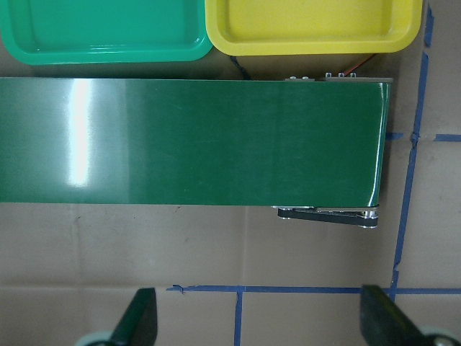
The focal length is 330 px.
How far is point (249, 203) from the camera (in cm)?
40.6
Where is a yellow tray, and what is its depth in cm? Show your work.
Pixel: (242, 27)
Edge pixels: (207, 27), (418, 27)
Size in pixels = 418 − 207 = 211 px
True size ≈ 25.8 cm
Depth = focal length × true size ÷ size in pixels = 330 × 25.8 ÷ 211 = 40.4 cm
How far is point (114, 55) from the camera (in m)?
0.41
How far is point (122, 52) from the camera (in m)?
0.41
